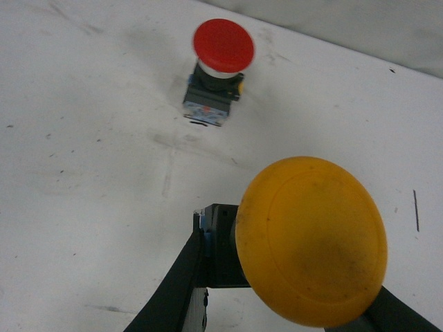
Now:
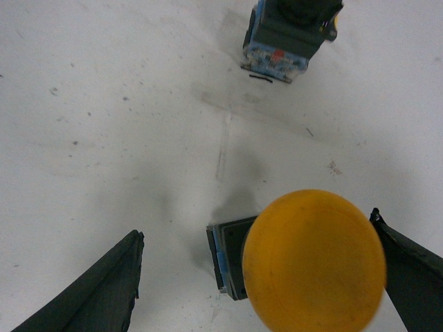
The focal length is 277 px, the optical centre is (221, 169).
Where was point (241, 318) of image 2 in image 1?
hidden
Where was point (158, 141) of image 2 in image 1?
[121, 169]
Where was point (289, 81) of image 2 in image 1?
[220, 125]
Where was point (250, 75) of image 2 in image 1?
[190, 121]
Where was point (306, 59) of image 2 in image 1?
[226, 112]
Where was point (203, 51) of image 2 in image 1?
[156, 105]
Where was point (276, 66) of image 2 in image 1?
[207, 116]
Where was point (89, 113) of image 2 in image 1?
[72, 151]
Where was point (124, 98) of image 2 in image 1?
[98, 140]
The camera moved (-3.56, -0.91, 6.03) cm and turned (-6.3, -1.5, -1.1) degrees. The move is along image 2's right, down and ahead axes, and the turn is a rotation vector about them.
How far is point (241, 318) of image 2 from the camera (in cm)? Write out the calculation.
In image 1: hidden, so can't triangulate
Depth ≈ 13.5 cm
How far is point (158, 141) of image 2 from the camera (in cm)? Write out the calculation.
In image 1: (121, 169)
Lens distortion: small
With the camera's turn undone = (121, 169) rotated by (6.3, 1.5, 1.1) degrees = (129, 137)
Shift in x = 129 - 158 = -29 px
Pixels from centre = 129 - 221 = -92 px
Depth = (focal length × move right - pixels from centre × move ahead) / shift = (277 × (-3.56) - (-92) × 6.03) / (-29) = (-986.12 - (-554.76)) / (-29) = -431.36 / (-29) = 14.9 cm
